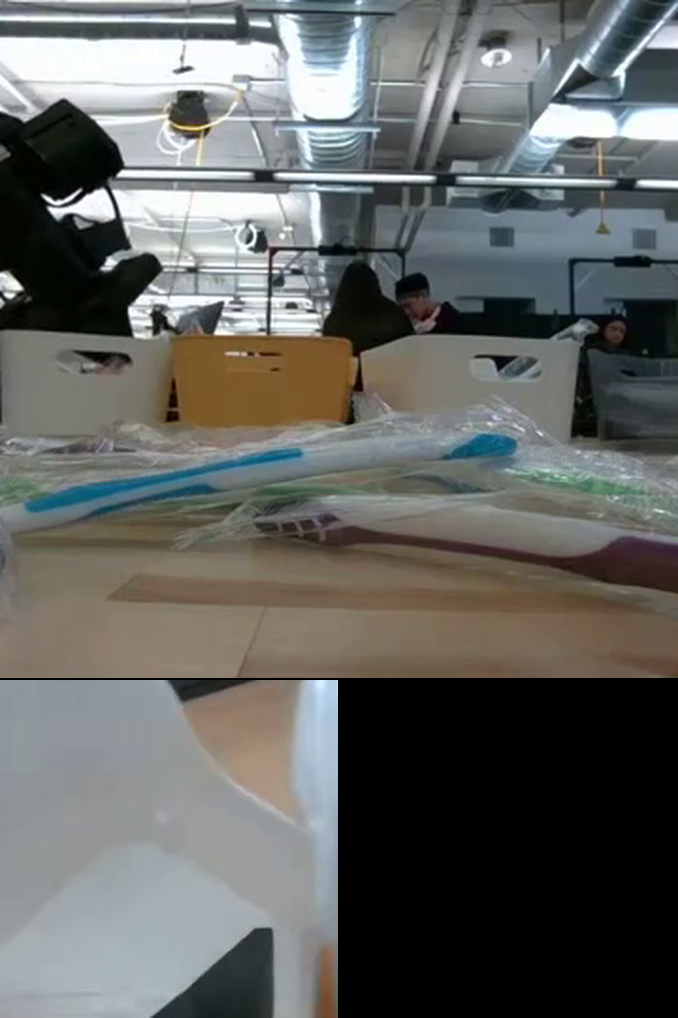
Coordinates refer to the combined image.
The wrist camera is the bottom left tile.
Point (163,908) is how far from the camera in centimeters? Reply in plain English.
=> Point (163,908) sits about 17.6 centimeters away.
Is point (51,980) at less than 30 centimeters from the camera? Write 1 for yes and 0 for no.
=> 1
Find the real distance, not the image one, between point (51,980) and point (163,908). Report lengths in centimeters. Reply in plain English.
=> About 4.0 centimeters.
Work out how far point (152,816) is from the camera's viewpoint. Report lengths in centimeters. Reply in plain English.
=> Roughly 18.0 centimeters.
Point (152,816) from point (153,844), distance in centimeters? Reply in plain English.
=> That's roughly 1.1 centimeters.
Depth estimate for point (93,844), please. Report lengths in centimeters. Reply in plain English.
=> It's 18.2 centimeters away.
